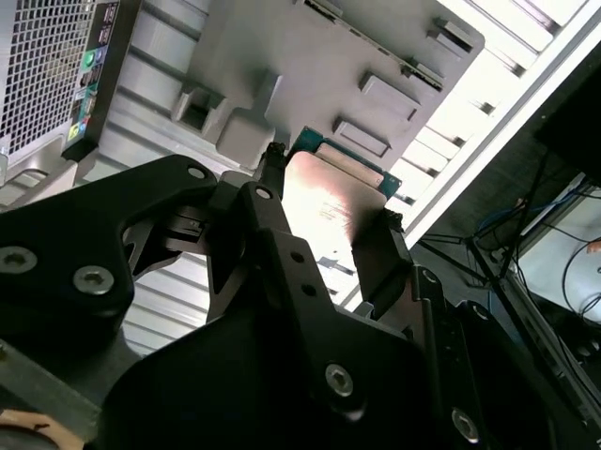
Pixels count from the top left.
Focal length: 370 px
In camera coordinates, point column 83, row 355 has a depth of 6.1 cm.
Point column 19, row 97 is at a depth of 22.8 cm.
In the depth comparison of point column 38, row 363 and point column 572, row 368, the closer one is point column 38, row 363.
